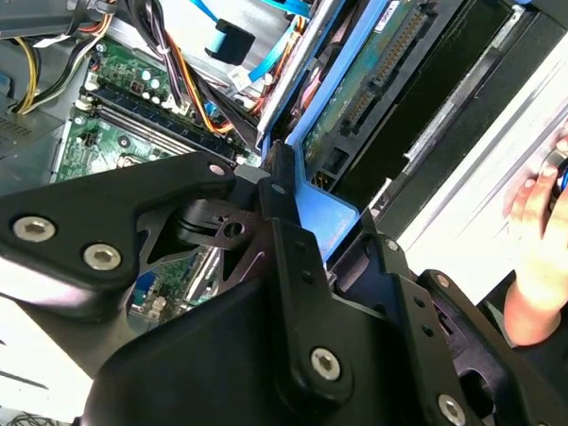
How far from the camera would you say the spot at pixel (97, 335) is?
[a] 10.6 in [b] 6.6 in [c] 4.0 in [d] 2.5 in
[d] 2.5 in
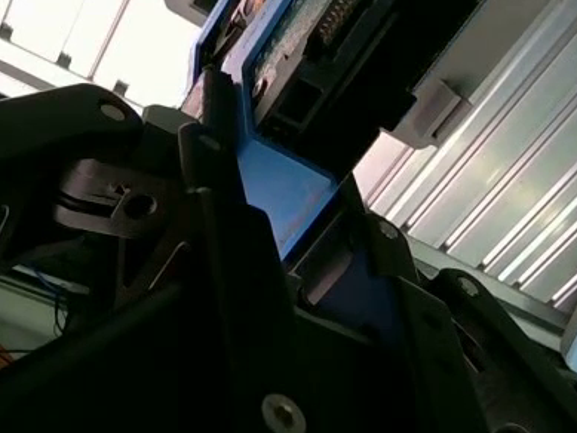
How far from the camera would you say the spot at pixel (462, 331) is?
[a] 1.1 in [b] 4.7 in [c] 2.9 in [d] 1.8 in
[b] 4.7 in
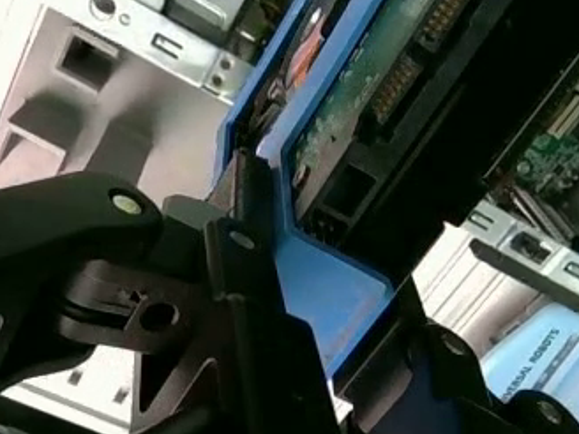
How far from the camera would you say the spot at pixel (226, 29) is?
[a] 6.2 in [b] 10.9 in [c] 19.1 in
[b] 10.9 in
